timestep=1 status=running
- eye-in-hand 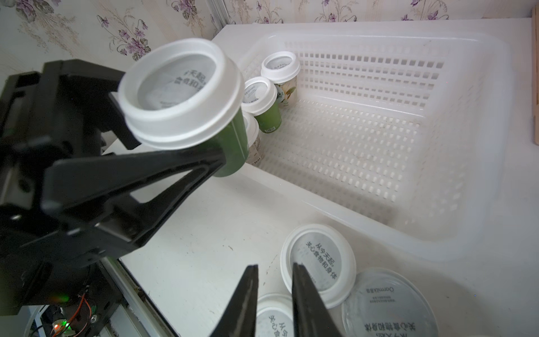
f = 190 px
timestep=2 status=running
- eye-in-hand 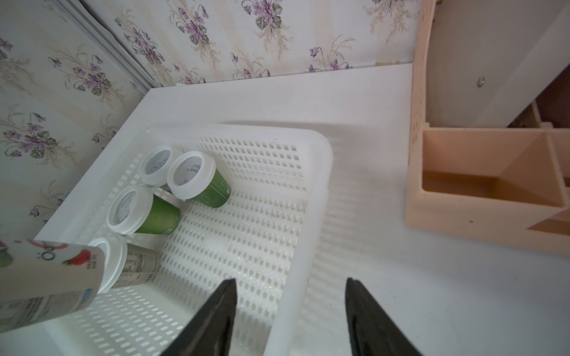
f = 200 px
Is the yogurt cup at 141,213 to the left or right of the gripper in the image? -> Left
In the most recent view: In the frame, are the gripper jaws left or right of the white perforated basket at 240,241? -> Right
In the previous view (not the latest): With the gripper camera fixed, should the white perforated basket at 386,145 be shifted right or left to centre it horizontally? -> Left
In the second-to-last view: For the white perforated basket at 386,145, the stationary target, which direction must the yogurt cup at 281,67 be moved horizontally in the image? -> Right
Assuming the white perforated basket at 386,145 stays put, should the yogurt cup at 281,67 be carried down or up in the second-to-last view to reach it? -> Down
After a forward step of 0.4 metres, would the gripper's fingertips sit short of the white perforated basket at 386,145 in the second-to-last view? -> No
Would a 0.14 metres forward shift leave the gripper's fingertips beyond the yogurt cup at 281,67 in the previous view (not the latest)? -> No
